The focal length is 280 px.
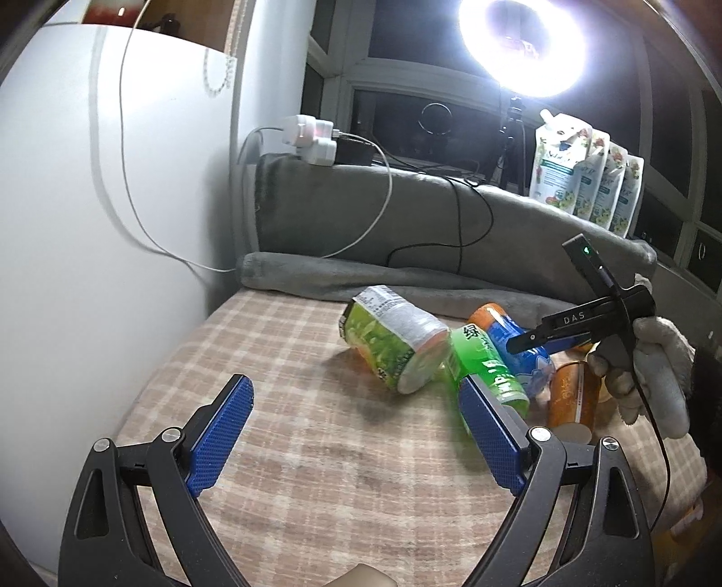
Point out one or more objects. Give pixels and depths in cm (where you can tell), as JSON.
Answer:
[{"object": "green tea carton", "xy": [488, 375]}, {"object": "ring light", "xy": [523, 40]}, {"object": "grey blanket", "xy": [406, 274], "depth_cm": 40.7}, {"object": "orange cup", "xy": [573, 398], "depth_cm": 19.9}, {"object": "white wall", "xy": [113, 225]}, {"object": "green-labelled can", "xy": [392, 334], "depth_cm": 24.3}]

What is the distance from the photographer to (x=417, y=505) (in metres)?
0.17

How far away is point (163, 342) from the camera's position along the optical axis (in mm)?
304

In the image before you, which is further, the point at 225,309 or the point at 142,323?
the point at 225,309

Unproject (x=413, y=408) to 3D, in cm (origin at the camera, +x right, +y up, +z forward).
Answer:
(5.6, -10.6, 25.5)

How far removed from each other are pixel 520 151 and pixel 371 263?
0.35 metres

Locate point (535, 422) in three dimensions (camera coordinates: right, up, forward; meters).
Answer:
(0.197, -0.134, 0.238)

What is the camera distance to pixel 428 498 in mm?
172

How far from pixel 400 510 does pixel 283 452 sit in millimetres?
105

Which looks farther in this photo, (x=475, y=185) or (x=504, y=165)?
(x=504, y=165)

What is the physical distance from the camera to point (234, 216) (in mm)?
428

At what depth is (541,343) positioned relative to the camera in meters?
0.22

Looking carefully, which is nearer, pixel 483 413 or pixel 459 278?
pixel 483 413

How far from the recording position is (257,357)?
0.960 ft

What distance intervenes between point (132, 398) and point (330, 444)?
9.82 inches

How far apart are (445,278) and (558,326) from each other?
218mm

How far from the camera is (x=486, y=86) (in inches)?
30.66

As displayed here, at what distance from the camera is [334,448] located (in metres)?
0.21
